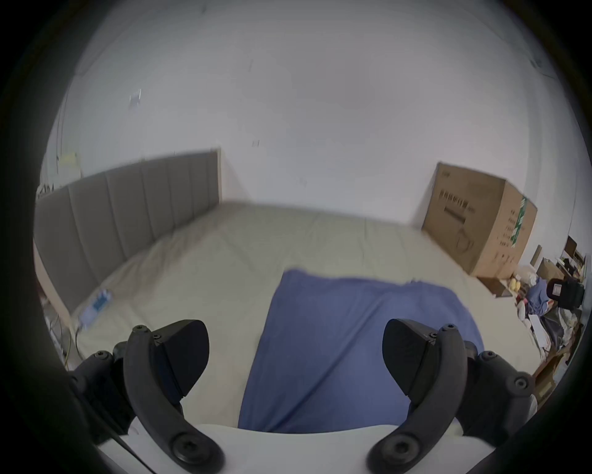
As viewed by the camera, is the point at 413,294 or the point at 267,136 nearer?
the point at 413,294

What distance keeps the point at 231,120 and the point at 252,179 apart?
0.445 m

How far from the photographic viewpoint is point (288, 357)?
297 millimetres

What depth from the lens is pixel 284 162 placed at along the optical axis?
1.050 m

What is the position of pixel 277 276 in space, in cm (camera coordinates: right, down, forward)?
(-5.8, 11.7, 51.9)

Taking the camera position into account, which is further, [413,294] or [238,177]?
[238,177]

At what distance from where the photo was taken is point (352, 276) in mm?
542

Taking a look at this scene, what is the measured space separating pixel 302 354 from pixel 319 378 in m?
0.064

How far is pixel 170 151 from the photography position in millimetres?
1066

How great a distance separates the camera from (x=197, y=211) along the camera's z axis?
898 millimetres

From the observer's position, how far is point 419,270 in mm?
590

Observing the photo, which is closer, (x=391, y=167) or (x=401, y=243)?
(x=401, y=243)

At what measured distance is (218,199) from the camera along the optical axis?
3.660ft

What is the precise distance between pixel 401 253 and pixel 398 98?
0.961 meters

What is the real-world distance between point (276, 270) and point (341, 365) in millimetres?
340

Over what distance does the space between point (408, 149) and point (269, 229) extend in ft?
3.303

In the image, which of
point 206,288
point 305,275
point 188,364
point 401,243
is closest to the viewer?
point 188,364

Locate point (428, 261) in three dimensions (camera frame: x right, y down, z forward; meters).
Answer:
(0.612, 0.112, 0.654)

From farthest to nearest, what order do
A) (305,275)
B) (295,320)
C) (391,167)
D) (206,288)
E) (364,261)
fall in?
(391,167) > (364,261) > (305,275) > (206,288) > (295,320)

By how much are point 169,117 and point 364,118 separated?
145.9 centimetres

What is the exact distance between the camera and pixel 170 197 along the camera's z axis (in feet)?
2.191

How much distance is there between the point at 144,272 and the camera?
439 mm

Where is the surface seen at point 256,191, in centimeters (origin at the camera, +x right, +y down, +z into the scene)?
(-27.8, -31.6, 115.9)
